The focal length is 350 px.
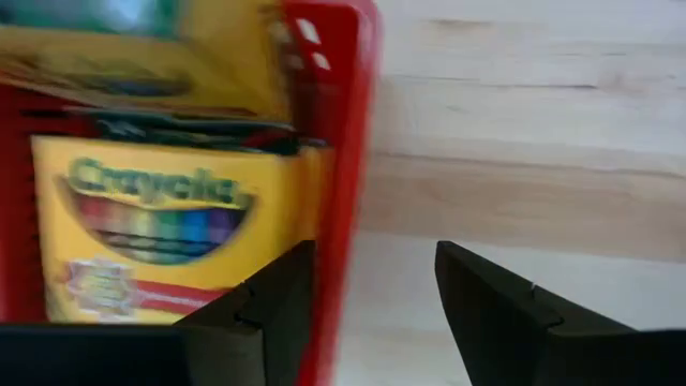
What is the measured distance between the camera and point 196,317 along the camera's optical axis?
6.0 cm

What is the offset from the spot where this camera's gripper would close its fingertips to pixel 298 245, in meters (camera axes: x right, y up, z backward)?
(-0.023, 0.004, 0.010)

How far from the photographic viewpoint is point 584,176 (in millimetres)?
143

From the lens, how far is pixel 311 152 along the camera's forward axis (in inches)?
3.93

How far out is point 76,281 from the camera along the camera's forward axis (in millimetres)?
106

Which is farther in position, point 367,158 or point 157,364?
point 367,158

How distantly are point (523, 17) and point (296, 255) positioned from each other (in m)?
0.125

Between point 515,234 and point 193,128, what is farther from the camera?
point 515,234

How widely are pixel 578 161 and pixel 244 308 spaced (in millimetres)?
142

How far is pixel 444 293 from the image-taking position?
0.323 feet

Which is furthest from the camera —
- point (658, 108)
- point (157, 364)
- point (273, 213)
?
point (658, 108)

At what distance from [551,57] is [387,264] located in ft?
0.354

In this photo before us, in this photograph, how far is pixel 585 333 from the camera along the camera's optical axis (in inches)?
2.11

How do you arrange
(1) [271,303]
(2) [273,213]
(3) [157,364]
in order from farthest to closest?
1. (2) [273,213]
2. (1) [271,303]
3. (3) [157,364]

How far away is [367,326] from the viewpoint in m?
0.167

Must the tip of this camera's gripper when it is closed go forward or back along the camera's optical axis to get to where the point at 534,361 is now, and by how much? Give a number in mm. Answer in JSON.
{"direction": "back", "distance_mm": 49}

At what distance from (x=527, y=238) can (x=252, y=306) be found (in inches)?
5.09

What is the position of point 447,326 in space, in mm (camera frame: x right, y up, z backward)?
(48, -61, -163)

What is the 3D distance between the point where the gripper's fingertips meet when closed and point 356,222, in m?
0.049

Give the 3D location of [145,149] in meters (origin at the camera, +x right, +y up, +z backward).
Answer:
(-0.056, 0.013, -0.097)

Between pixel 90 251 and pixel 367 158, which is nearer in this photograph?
pixel 90 251

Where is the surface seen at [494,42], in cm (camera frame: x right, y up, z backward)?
(5.9, 6.0, -13.7)

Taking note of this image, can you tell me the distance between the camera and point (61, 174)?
0.330ft

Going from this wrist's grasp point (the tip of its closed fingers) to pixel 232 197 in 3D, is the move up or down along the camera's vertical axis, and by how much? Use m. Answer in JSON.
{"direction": "up", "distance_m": 0.018}

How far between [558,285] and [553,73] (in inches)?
3.55

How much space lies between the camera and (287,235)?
0.100 meters

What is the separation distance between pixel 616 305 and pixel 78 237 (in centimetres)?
20.8
